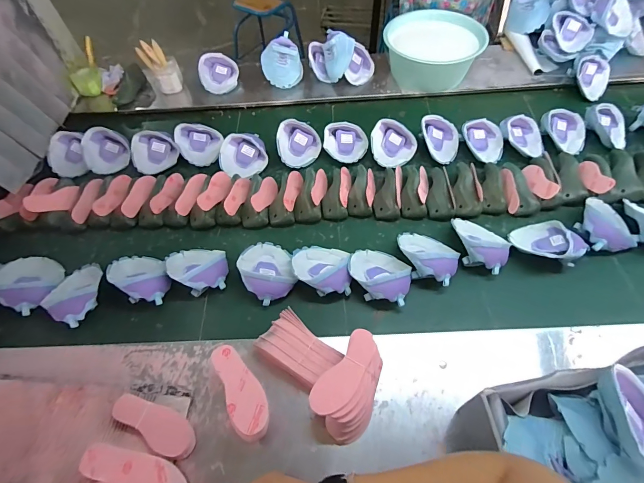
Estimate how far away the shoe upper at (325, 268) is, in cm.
75.9
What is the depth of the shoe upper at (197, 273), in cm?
77.1
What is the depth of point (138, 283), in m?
0.723
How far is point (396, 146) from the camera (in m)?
0.924
